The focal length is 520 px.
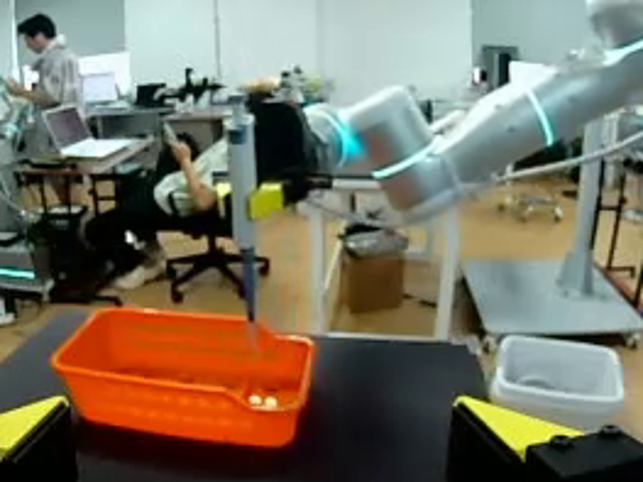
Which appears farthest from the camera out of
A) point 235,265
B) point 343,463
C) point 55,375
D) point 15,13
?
point 15,13

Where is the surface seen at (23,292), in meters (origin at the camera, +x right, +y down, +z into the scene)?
(-1.573, 0.293, 2.429)

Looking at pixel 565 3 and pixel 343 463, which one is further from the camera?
pixel 565 3

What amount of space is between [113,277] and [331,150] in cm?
237.5

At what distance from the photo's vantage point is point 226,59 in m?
5.157

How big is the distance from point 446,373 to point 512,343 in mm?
1124

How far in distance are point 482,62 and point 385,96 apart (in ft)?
15.927

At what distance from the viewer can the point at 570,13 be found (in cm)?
470.9

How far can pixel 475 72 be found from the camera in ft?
16.398

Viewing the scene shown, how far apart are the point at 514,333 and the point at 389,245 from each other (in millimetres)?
715

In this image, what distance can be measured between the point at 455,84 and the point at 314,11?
162.3 centimetres

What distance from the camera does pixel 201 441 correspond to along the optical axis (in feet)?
1.802

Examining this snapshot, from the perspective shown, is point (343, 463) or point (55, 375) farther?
point (55, 375)

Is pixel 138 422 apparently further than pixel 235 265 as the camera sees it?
No

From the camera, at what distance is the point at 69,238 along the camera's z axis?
100.87 inches

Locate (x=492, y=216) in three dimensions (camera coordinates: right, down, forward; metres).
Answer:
(1.313, -0.174, 3.824)

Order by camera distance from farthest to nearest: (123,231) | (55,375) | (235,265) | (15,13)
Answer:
1. (15,13)
2. (235,265)
3. (123,231)
4. (55,375)

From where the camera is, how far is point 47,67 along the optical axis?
106.92 inches

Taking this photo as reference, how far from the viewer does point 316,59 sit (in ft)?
16.147

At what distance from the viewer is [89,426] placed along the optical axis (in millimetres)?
552

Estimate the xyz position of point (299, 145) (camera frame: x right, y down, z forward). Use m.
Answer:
(-0.023, -0.103, 0.558)

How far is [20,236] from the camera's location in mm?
2454

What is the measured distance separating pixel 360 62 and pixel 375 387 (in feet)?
15.861
